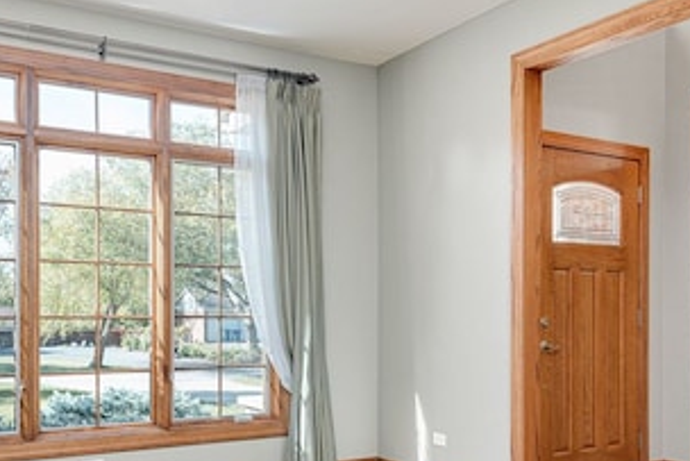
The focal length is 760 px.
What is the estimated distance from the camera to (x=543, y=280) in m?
4.99

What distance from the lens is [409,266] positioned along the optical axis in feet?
17.6

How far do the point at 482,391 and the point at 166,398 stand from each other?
2014 millimetres

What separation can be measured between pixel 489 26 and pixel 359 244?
5.72ft

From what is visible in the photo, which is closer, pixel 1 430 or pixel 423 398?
pixel 1 430

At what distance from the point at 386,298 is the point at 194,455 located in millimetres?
1770

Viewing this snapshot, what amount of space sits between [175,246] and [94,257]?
54 cm

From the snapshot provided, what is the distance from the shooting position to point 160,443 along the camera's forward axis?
4660 mm

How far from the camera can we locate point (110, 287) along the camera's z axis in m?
4.73

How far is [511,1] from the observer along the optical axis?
4634 millimetres

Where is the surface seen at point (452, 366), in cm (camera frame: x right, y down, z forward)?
(70, 90, 490)

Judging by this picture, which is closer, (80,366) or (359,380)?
(80,366)

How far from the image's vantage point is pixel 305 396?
5.05 meters

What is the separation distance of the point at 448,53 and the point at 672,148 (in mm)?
1858

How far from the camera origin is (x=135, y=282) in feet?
15.8

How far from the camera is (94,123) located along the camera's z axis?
187 inches

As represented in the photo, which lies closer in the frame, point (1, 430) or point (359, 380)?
point (1, 430)

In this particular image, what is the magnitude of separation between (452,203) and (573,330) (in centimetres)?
119

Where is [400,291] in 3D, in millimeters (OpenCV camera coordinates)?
(397, 448, 5421)

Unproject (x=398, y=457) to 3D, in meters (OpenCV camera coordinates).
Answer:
(0.38, 1.63, 5.30)

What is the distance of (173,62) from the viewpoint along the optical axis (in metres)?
4.96
